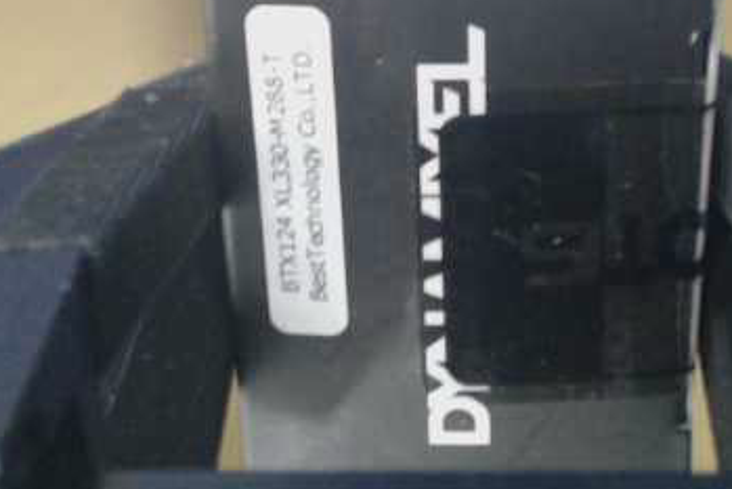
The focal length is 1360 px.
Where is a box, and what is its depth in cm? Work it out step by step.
Location: (462, 28)
Opposite edges: (223, 153), (707, 153)
Apparent span = 707 - 223 = 484 px
Actual span ≈ 4.5 cm
Distance = focal length · actual span / apparent span = 1360 · 4.5 / 484 = 12.6 cm
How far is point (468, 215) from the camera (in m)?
0.128
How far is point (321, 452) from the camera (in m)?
0.139
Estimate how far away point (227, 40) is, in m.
0.122
